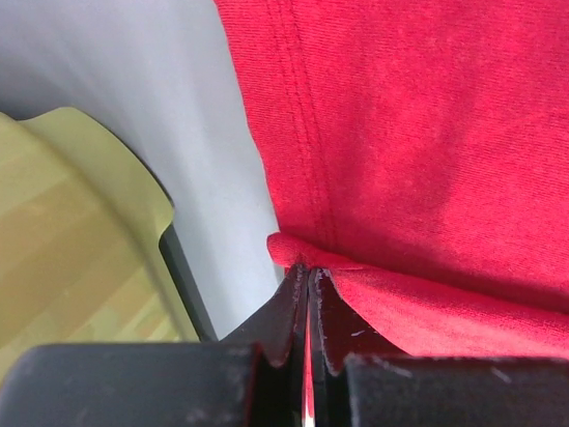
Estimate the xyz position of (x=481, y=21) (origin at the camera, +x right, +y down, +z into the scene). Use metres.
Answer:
(0.041, -0.040, 0.082)

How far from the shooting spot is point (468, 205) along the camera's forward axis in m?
0.110

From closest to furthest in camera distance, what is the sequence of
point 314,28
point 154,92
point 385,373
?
1. point 385,373
2. point 314,28
3. point 154,92

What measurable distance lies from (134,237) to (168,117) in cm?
5.1

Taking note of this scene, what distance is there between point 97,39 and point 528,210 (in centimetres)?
15.0

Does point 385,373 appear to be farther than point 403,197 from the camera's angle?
No

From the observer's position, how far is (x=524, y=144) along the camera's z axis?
94 mm

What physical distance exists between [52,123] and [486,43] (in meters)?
0.163

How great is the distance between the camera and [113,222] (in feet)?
0.525

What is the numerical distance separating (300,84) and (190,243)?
0.381 ft

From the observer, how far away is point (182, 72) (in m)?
0.136

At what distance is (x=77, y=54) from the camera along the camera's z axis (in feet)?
0.516

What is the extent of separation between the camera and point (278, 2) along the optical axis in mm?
103

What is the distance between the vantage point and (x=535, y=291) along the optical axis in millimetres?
117

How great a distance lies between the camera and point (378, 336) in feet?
0.276

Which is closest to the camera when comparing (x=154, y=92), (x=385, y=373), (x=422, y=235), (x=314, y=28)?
(x=385, y=373)

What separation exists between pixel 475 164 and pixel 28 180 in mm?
145

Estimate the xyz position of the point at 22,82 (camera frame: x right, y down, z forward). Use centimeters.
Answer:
(-11.8, -5.9, 18.8)

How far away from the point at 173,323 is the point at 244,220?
0.224 feet

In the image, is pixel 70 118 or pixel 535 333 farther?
pixel 70 118

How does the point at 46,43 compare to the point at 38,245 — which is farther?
the point at 46,43

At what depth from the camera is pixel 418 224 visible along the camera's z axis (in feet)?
0.402

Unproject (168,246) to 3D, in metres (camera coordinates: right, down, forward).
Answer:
(-0.061, 0.017, 0.218)
